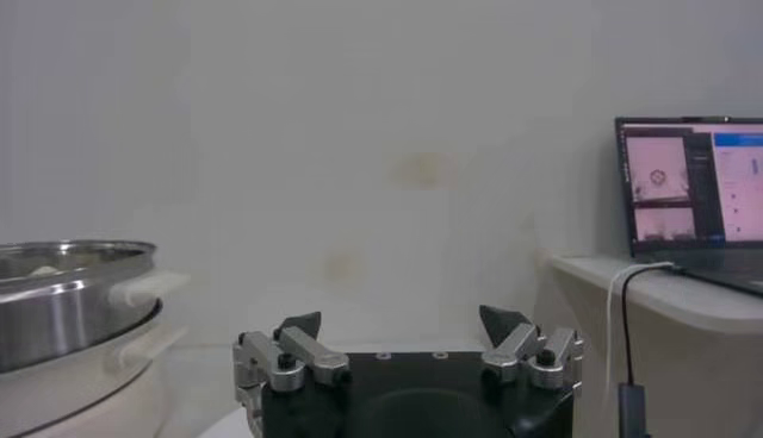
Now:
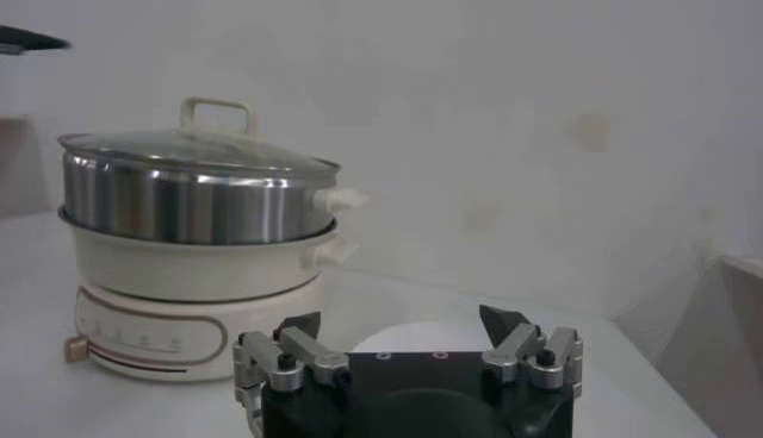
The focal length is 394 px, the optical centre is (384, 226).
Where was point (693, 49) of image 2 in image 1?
[487, 93]
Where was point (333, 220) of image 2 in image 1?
[156, 306]
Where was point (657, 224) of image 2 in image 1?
[494, 243]
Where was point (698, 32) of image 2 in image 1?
[487, 80]
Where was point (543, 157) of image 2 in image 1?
[385, 200]
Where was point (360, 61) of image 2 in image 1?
[193, 132]
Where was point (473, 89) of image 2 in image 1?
[310, 147]
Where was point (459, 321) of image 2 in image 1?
hidden
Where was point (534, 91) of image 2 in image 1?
[365, 141]
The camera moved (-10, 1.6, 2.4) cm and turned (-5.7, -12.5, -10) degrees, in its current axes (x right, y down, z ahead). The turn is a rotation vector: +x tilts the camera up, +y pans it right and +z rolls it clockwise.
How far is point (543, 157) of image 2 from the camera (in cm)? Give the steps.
Match in image 1: (385, 200)
Lens distortion: small
Corrected for the turn = (385, 200) rotated by (5.7, 12.5, 10) degrees = (481, 167)
Disparity in x = 481 − 543 = -62 px
Pixels from centre = 481 − 384 = 97 px
Depth = (focal length × move right − pixels from centre × move ahead) / disparity = (394 × (-10) − 97 × 2.4) / (-62) = (-3940 − 232.8) / (-62) = -4172.8 / (-62) = 67.3 cm
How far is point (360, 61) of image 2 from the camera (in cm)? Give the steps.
Match in image 1: (193, 132)
Lens distortion: small
Corrected for the turn = (193, 132) rotated by (5.7, 12.5, 10) degrees = (307, 74)
Disparity in x = 307 − 360 = -53 px
Pixels from centre = 307 − 384 = -77 px
Depth = (focal length × move right − pixels from centre × move ahead) / disparity = (394 × (-10) − (-77) × 2.4) / (-53) = (-3940 − (-184.8)) / (-53) = -3755.2 / (-53) = 70.9 cm
